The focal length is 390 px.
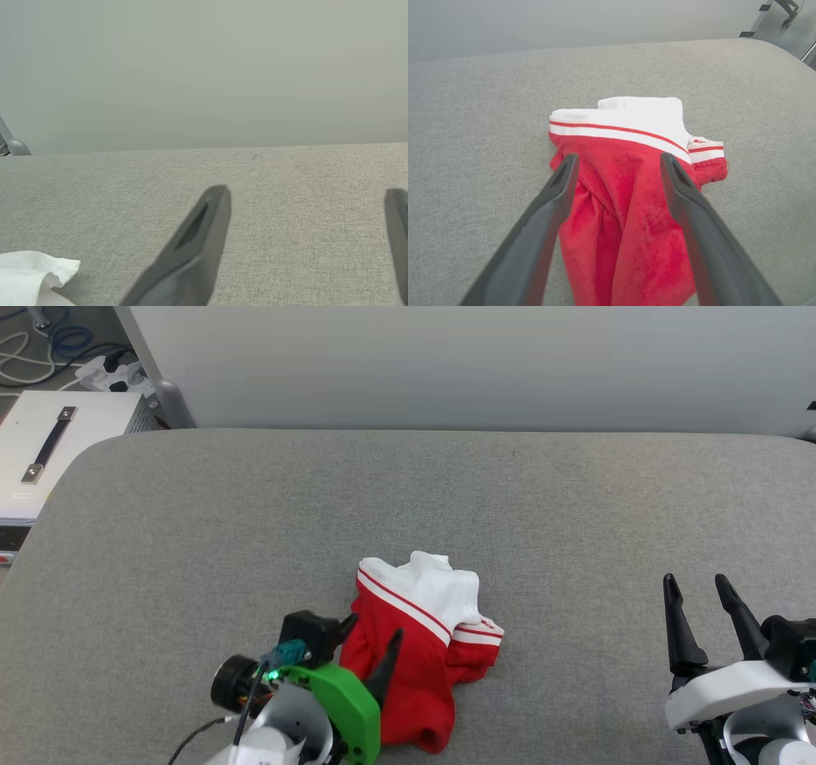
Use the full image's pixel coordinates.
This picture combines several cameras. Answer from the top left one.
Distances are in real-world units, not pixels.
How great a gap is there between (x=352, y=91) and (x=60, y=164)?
44.4 cm

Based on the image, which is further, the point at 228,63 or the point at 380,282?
the point at 228,63

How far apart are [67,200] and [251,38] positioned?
366 mm

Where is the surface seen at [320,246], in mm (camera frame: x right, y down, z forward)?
(95, 77, 306)

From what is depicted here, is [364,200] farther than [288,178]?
No

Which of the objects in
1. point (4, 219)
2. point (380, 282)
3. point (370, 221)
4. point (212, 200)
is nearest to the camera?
point (212, 200)

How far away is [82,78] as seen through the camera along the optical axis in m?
0.805

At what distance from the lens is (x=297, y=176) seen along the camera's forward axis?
1.329ft

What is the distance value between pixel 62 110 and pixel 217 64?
0.370 m

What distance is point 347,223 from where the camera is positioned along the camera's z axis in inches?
12.65

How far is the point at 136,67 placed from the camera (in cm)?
74.4

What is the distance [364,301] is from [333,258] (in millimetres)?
45

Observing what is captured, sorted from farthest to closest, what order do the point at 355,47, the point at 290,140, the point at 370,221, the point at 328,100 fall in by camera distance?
the point at 290,140
the point at 328,100
the point at 355,47
the point at 370,221

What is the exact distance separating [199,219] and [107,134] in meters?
0.795

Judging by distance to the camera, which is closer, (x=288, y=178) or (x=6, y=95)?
(x=288, y=178)

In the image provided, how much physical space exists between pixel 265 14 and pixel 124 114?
0.358 metres

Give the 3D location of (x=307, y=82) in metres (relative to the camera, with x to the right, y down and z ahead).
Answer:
(0.172, -0.119, 0.632)

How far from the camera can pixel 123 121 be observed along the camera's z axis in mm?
829

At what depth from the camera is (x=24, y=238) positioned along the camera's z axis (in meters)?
0.411

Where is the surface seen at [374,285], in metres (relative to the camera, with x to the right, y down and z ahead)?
(0.122, 0.097, 0.261)

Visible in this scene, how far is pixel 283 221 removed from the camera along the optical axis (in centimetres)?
34.3

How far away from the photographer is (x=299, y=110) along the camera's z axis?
665mm

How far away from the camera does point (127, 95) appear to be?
788mm
